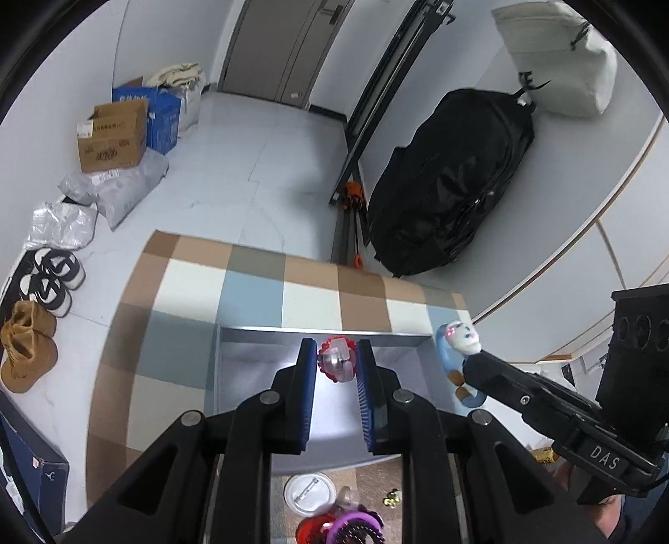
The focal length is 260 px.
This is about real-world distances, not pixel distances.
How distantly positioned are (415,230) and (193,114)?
1.364 m

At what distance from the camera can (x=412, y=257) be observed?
1.670 feet

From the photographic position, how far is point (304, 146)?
1418mm

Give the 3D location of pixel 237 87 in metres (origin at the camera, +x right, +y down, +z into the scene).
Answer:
(-0.852, -1.741, 1.651)

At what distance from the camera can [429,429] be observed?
6.0 cm

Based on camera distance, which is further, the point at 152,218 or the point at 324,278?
the point at 152,218

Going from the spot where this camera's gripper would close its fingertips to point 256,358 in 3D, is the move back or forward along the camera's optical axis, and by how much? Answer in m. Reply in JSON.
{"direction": "forward", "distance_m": 0.068}

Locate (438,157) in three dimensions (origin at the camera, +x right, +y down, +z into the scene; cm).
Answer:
(19.0, -23.3, 40.1)

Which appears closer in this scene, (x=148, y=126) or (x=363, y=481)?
(x=363, y=481)

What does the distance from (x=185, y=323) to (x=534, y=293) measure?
1.849 ft

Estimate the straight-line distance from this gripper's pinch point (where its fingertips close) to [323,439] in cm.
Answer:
10.7

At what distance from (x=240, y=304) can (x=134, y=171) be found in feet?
2.809

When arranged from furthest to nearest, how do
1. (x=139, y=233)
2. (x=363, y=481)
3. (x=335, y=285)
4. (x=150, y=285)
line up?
(x=139, y=233) > (x=335, y=285) > (x=150, y=285) > (x=363, y=481)

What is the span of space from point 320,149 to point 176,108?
926 mm

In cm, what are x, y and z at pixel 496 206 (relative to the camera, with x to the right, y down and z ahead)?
(32.8, -15.8, 43.0)

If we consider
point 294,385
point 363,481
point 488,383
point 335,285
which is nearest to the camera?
point 294,385

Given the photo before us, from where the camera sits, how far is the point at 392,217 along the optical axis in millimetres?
513

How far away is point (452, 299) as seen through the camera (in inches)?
14.17

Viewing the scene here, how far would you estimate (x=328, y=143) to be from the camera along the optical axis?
158.0cm

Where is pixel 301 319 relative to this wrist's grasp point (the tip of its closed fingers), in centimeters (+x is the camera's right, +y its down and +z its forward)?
(-3.2, -0.1, 12.2)

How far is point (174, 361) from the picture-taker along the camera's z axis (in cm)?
17.6

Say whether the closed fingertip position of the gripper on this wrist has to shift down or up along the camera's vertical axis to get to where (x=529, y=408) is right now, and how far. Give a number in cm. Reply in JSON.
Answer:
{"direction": "down", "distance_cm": 2.4}

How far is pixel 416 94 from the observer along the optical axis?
2.599 ft

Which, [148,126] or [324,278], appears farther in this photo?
[148,126]

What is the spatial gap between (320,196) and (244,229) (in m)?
0.440

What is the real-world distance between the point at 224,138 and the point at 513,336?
1578 mm

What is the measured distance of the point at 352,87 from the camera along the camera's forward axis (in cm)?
174.8
